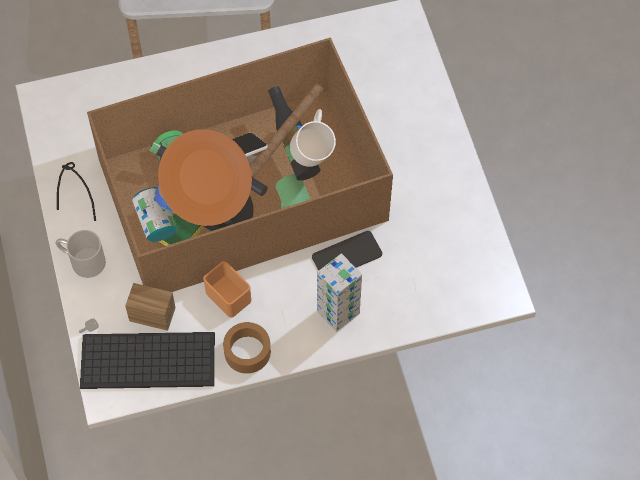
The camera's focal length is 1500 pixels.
In this image, the depth of the phone seen at [352, 248] is roughly 3.54 m.
The camera's distance to pixel [358, 171] comes out to 3.64 m.
Along the camera's viewing axis, pixel [359, 159] is 3.65 m out.
Depth-wise, of pixel [307, 438] and the bin seen at [227, 289], the nearer is the bin seen at [227, 289].
